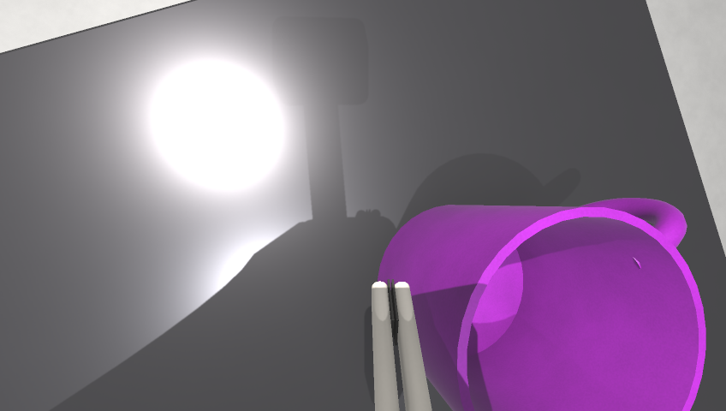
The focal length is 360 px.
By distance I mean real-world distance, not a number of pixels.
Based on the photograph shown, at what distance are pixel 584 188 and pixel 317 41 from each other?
180 mm

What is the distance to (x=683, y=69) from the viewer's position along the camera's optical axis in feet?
3.72

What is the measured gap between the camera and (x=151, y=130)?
0.18 metres

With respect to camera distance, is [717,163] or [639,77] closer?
[639,77]

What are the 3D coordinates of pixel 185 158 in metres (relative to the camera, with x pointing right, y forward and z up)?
(-0.087, 0.180, 0.023)

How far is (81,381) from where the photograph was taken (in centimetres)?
17.2

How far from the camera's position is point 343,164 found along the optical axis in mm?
195

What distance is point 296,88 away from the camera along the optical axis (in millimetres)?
190

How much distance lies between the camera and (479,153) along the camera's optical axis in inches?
8.28

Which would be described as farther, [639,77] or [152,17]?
[639,77]

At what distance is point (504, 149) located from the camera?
21.3 cm

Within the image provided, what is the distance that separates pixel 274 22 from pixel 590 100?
191 millimetres

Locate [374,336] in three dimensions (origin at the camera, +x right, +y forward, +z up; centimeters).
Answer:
(0.3, 9.9, -3.6)

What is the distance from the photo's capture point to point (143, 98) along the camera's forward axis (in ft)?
0.58

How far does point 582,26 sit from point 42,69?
290 millimetres

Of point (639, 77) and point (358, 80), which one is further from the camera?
point (639, 77)

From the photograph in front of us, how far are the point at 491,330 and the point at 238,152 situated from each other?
0.556 ft
